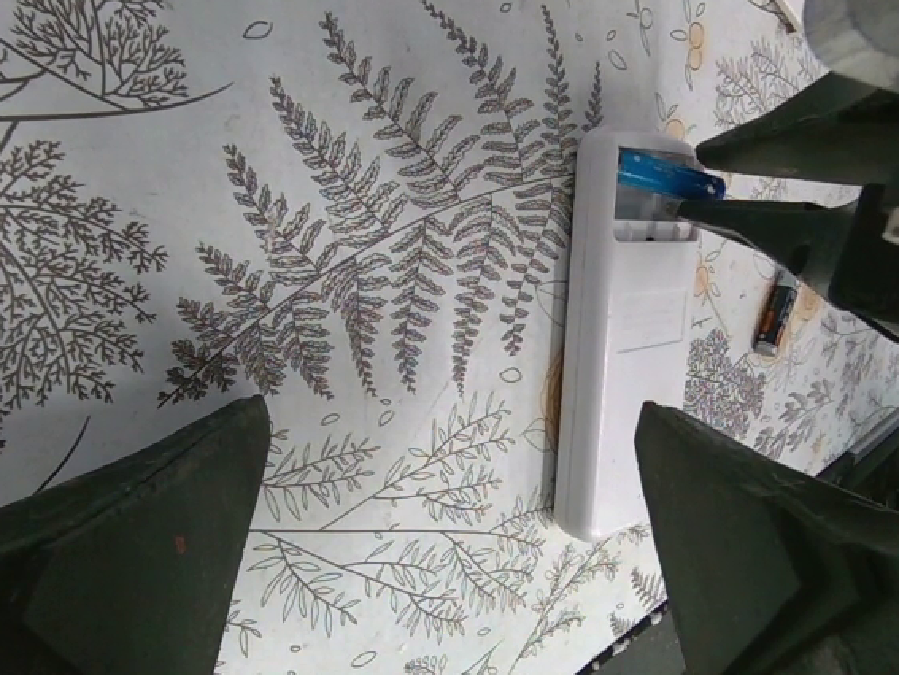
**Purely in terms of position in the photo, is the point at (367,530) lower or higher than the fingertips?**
In the photo, the point at (367,530) appears lower than the fingertips.

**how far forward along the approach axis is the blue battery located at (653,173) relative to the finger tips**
Roughly 9.3 cm.

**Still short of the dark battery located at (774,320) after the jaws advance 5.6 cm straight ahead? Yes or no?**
Yes.

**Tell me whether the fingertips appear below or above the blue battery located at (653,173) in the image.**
The fingertips appear below the blue battery located at (653,173) in the image.

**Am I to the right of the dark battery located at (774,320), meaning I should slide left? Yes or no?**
No.

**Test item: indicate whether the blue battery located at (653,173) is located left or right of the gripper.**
Going by the photo, right.

